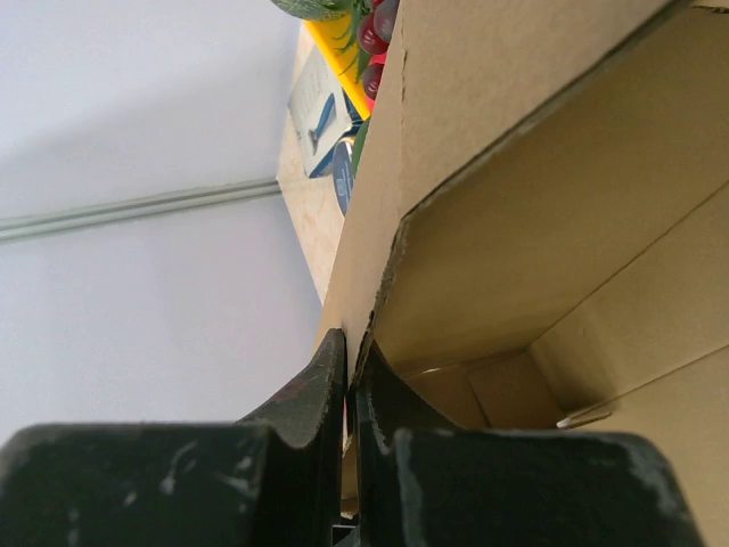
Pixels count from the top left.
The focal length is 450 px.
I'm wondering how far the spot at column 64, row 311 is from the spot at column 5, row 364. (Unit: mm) 115 millimetres
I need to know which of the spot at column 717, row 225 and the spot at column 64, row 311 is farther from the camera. the spot at column 64, row 311
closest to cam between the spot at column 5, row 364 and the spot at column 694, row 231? the spot at column 694, row 231
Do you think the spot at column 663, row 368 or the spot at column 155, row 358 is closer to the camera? the spot at column 663, row 368
